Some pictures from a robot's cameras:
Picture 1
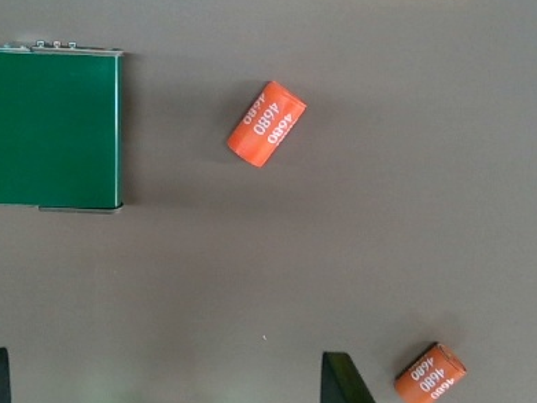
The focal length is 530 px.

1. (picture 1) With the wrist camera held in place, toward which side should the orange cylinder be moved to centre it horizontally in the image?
left
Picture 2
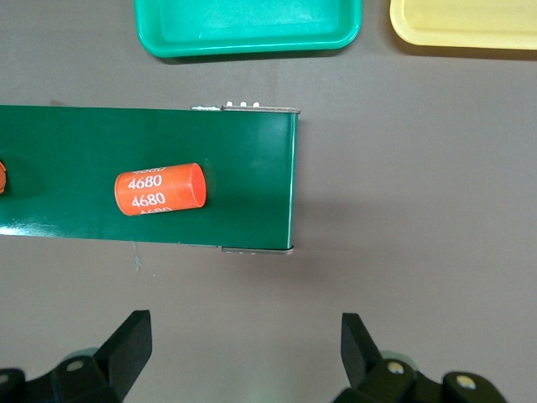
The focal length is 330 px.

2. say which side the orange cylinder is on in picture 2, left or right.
left
